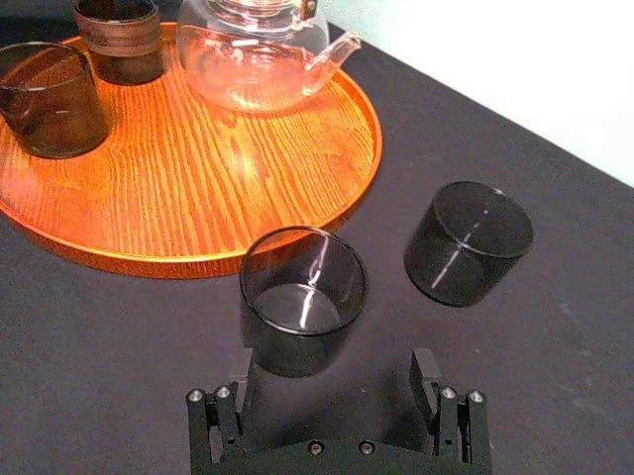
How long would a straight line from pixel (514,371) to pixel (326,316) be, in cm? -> About 12.3cm
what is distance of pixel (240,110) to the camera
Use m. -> About 0.358m
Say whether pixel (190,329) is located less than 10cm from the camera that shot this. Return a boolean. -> False
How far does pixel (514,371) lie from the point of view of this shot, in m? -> About 0.242m
